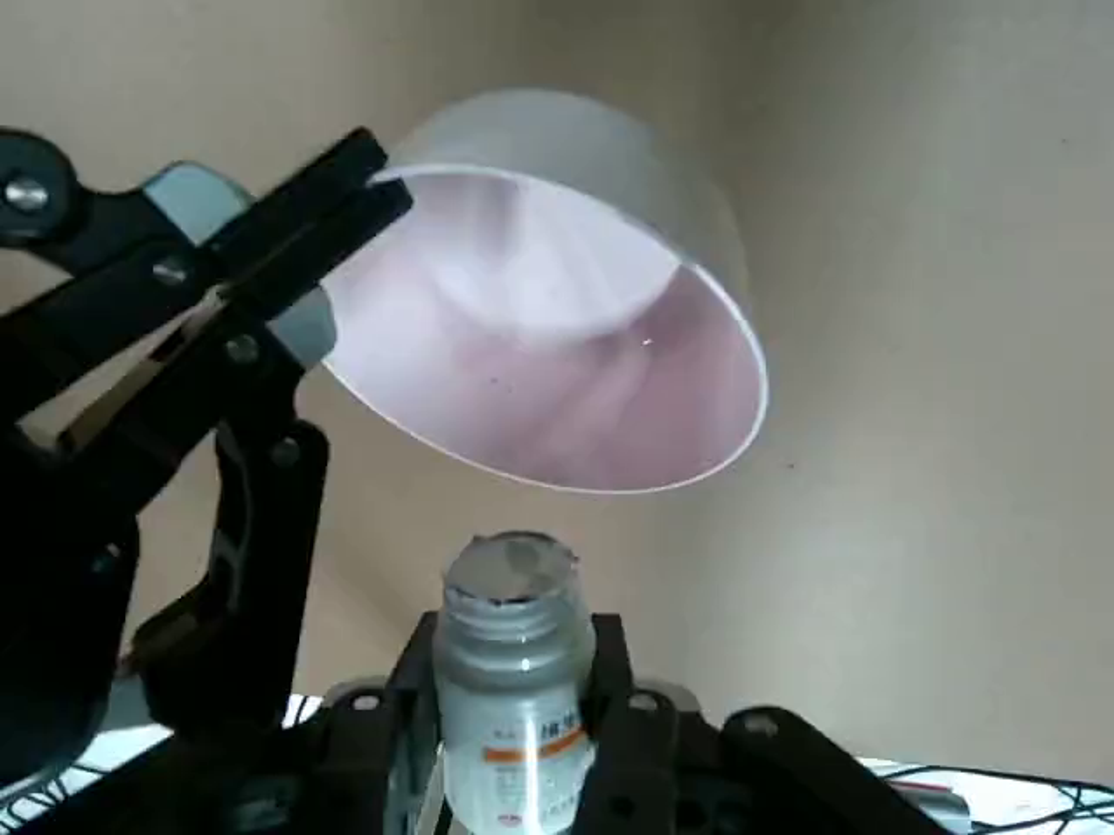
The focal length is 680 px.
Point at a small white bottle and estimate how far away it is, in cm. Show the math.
Position in the image: (516, 639)
Opposite edges: (437, 683), (585, 683)
Span in pixels = 585 - 437 = 148 px
Actual span ≈ 2.8 cm
Depth = focal length * actual span / span in pixels = 680 * 2.8 / 148 = 12.9 cm
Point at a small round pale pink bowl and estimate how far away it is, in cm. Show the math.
Position in the image: (547, 322)
Opposite edges: (487, 468), (649, 133)
Span in pixels = sqrt((649 - 487)^2 + (468 - 133)^2) = 372 px
Actual span ≈ 11.5 cm
Depth = focal length * actual span / span in pixels = 680 * 11.5 / 372 = 21.0 cm
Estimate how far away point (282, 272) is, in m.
0.128
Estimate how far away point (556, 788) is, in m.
0.128
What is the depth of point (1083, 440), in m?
0.422
